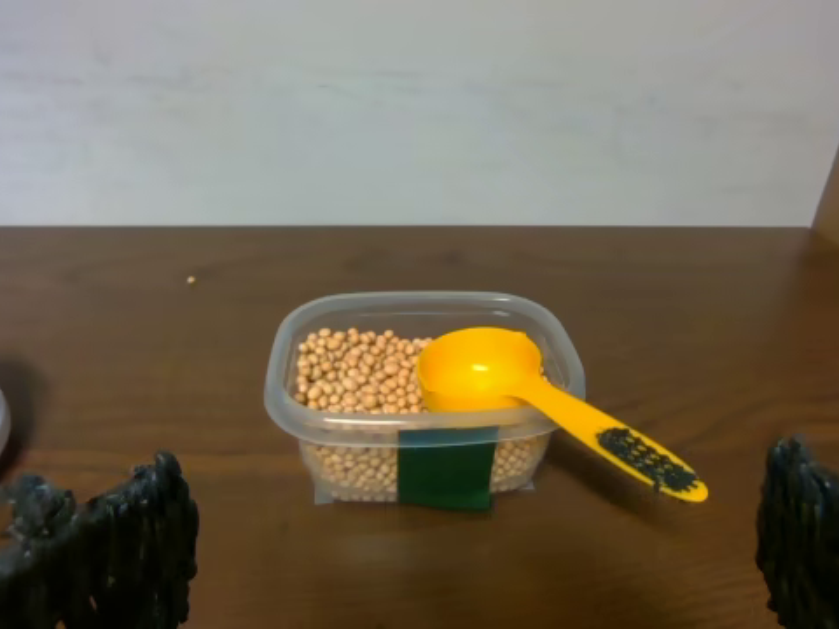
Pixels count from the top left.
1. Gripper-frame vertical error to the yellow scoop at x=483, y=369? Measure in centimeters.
7.6 down
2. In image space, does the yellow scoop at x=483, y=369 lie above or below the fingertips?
above
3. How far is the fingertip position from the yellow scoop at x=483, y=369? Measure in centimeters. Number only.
19.5
